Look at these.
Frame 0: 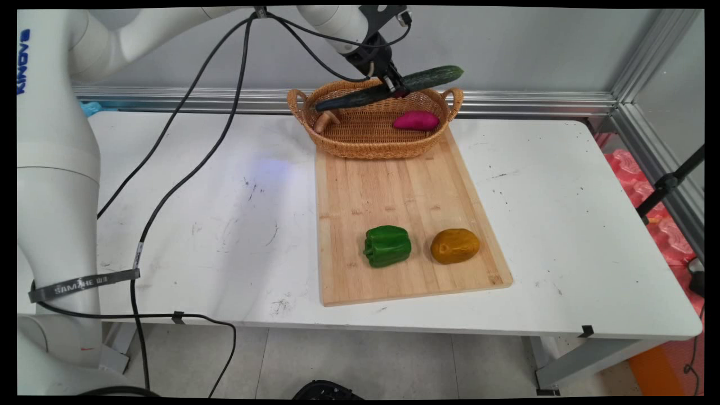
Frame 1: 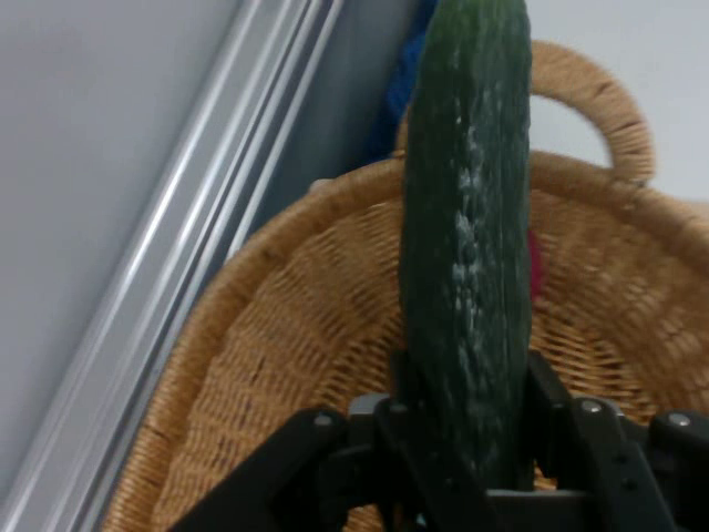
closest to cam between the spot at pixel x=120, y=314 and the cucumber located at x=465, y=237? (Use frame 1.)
The cucumber located at x=465, y=237
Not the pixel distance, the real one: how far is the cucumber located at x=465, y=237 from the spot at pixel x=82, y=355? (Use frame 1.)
25.4 cm
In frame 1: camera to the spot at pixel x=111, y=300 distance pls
34.7 cm
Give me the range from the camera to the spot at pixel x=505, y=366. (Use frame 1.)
15.3 cm
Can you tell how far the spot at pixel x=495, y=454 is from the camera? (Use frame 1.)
15.0 cm
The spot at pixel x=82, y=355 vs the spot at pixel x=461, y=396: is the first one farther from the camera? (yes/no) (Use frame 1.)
Yes
